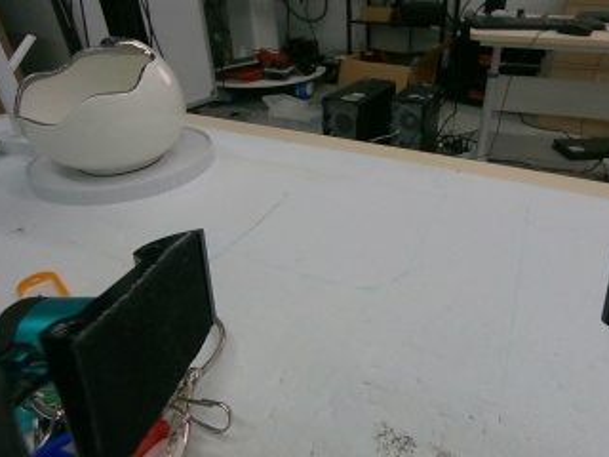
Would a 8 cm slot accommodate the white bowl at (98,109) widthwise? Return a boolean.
False
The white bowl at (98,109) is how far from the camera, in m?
Approximately 0.318 m.
